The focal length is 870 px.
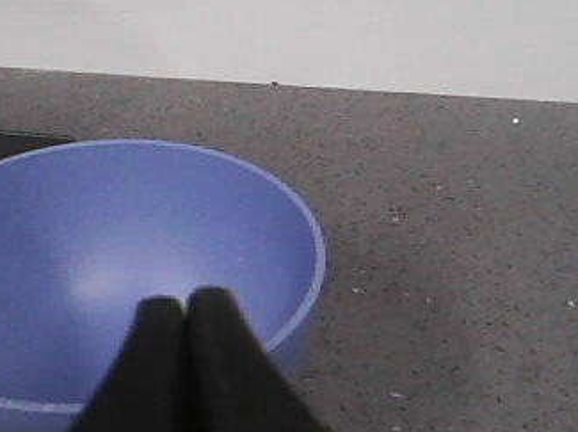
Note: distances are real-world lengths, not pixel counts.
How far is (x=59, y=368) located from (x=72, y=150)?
0.280ft

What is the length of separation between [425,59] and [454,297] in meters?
0.208

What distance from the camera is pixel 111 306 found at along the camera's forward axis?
0.351 metres

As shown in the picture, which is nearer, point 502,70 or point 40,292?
point 40,292

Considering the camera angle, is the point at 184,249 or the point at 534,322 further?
the point at 534,322

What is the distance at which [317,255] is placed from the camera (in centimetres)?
29.0

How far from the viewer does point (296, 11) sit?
547 mm

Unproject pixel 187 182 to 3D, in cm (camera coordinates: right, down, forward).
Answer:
(-4.0, -1.3, 34.5)

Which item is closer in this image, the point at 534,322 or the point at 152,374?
the point at 152,374

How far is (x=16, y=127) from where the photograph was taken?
0.515m

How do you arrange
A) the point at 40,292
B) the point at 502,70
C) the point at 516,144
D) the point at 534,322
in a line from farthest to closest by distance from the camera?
the point at 502,70 → the point at 516,144 → the point at 534,322 → the point at 40,292

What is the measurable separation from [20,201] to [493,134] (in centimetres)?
29.7

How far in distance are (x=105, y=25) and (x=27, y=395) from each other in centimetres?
31.5

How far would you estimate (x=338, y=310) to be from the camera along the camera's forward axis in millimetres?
385

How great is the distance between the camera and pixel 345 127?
0.527 metres

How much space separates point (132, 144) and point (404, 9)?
25.1 cm

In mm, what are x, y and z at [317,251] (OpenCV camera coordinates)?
(9, 11, 291)

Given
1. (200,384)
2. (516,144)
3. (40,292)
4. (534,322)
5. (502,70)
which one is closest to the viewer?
(200,384)

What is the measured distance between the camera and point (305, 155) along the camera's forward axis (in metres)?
0.497

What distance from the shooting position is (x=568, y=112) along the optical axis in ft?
1.802

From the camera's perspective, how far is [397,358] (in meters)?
0.362

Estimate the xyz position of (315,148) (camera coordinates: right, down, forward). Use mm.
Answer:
(15, -39, 505)

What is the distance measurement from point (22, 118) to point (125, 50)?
3.61 inches
